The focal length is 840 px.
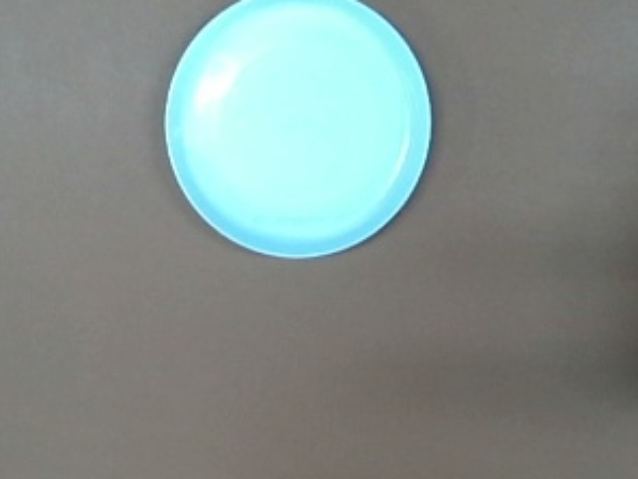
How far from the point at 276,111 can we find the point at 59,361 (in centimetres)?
25.0

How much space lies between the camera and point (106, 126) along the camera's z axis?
605 mm

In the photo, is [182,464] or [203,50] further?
[182,464]

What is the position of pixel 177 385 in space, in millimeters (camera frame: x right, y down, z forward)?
(-108, 111, 628)

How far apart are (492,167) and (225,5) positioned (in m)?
0.222

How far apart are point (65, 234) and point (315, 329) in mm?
199

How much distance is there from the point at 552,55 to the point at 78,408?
1.429 feet

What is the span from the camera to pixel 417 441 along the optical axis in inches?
24.97

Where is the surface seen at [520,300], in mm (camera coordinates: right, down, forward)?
(148, 46, 623)

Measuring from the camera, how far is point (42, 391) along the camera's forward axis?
628mm

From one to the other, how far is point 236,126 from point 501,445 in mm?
312

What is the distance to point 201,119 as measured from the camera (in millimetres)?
597

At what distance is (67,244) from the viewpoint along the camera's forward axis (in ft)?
2.017

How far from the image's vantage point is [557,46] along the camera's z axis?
0.602 meters

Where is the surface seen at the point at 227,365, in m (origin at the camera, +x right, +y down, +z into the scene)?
(-0.070, 0.096, 0.626)

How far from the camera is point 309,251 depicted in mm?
602

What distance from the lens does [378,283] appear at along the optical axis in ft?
2.034

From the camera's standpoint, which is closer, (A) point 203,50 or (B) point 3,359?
(A) point 203,50

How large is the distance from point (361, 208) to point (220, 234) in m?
0.104

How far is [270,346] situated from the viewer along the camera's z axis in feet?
2.050

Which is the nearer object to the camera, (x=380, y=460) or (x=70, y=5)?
(x=70, y=5)
